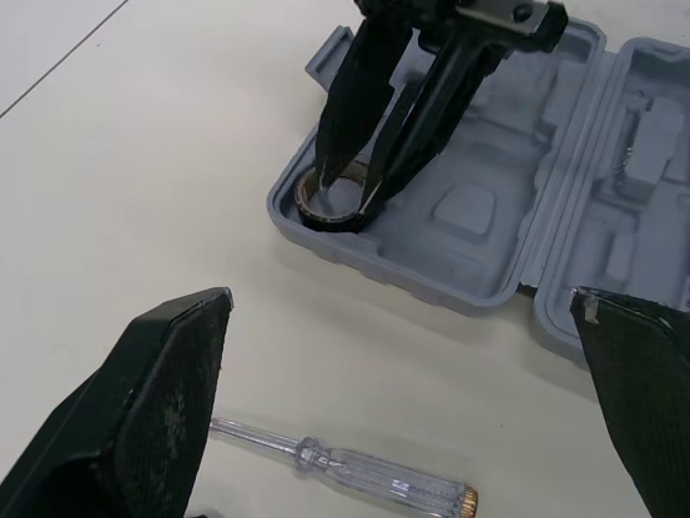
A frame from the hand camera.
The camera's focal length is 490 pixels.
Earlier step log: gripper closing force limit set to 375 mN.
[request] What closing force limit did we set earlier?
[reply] The closing force limit was set to 375 mN.
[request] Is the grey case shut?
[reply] No, it's open.
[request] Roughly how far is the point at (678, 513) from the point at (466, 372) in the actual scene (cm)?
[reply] 13.7 cm
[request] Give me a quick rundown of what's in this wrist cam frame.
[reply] A grey plastic case lies open on a pale tabletop, with a second dark gripper reaching into it around a roll of tape. A screwdriver with a clear handle lies on the table in the foreground. The jaws of the camera's own gripper show at the left and right edges.
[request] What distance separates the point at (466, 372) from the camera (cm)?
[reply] 20.4 cm
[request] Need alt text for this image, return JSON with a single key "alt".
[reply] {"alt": "A dark robot gripper reaching around a roll of tape in an open grey plastic case, with a clear-handled screwdriver on the pale table nearby"}
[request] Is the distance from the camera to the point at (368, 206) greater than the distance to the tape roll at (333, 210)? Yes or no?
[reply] no
